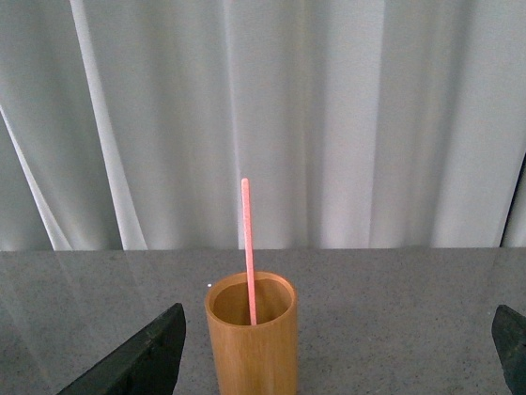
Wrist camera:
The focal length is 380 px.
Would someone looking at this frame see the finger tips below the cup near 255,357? No.
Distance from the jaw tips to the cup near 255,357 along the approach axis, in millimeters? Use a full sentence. The axial distance from the jaws to the cup near 255,357 is 149 millimeters.
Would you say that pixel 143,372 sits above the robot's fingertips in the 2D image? No.
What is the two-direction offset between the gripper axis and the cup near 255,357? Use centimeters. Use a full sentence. The alignment correction needed for the cup near 255,357 in the gripper's own frame is 4.8 centimeters to the left and 18.7 centimeters down.
